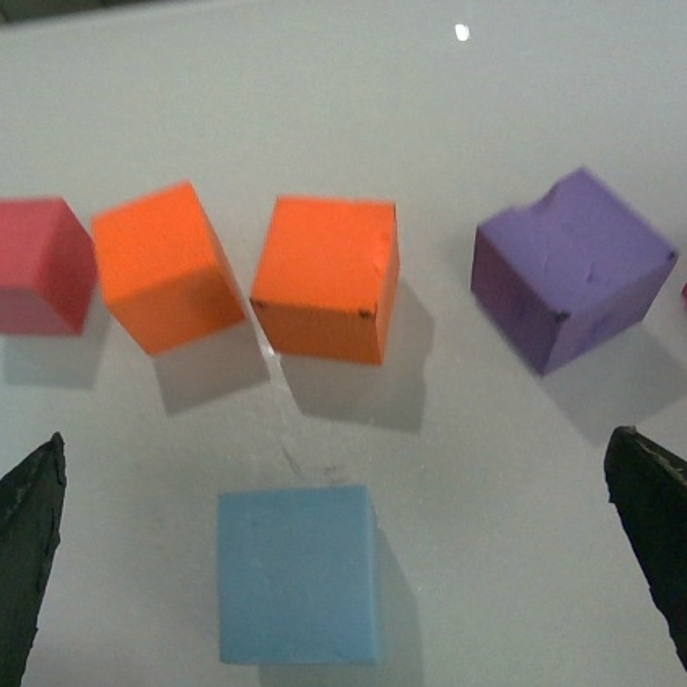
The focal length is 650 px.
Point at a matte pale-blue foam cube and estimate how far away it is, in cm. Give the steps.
Location: (295, 547)
Endpoints: (218, 578), (376, 573)
Span in pixels = √((376 − 218)² + (578 − 573)²) = 158 px
Physical span ≈ 5.8 cm
Depth = focal length × physical span / span in pixels = 650 × 5.8 / 158 = 23.9 cm
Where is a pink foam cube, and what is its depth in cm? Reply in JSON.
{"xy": [20, 272], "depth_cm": 34.6}
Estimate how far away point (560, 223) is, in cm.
28.6
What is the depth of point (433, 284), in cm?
35.7
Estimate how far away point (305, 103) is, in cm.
44.8
